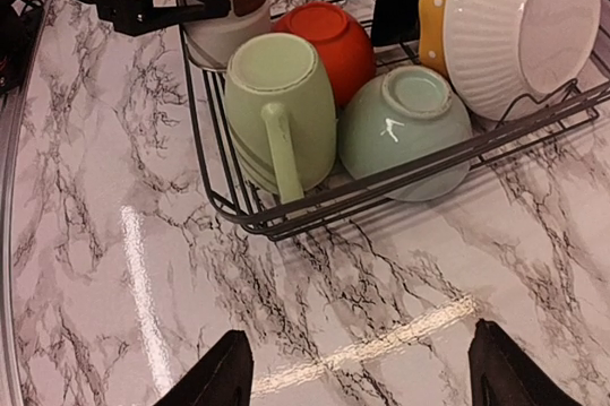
Where is the yellow plate at (431,5) relative to the mug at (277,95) in the image, left or right?
a. left
b. right
b
Estimate the width of the mug: is it below 7 inches?
a. No
b. Yes
b
In the frame, which way do you look from the mug to find the yellow plate at (431,5): down or up?
a. down
b. up
b
